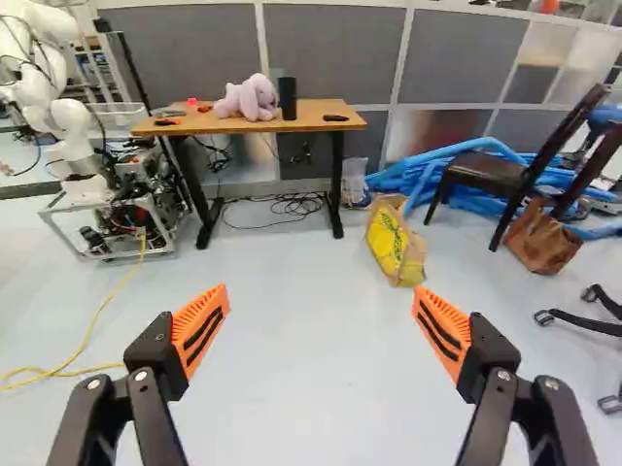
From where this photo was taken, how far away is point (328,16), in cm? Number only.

127.5

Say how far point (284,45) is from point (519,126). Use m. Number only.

1.949

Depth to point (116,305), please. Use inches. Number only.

45.6

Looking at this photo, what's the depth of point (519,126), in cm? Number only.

188.6

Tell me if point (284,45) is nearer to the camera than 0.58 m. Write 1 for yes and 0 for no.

0

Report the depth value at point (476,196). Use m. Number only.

1.787

